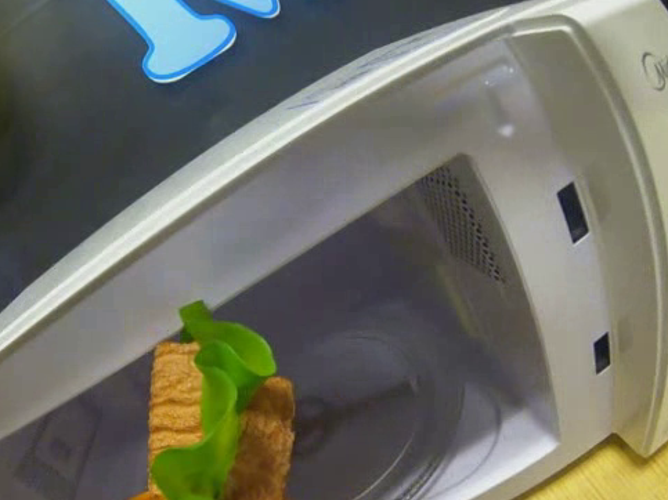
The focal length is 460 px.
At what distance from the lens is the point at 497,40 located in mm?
115

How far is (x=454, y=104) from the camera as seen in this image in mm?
118

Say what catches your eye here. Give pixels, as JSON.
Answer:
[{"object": "white microwave", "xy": [606, 160]}]

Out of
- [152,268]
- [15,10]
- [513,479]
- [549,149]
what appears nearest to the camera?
[152,268]

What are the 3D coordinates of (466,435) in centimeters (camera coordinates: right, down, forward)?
(8.2, 11.2, 22.5)

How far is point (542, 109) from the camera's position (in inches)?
4.93

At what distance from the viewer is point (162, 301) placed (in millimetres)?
107

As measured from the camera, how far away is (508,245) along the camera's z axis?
14.7 centimetres

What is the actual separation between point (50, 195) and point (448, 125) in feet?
1.41

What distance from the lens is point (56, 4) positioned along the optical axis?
0.36 meters

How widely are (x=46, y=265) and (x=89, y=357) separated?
0.39 meters

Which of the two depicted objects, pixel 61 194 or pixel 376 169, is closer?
pixel 376 169

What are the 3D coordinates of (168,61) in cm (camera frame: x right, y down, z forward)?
(-15.5, -23.1, 40.7)

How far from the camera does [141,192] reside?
16.66 inches

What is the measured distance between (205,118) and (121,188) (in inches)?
4.79

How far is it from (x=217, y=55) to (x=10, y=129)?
24.2 cm

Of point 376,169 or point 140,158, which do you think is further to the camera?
point 140,158

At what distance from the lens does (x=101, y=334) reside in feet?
0.34
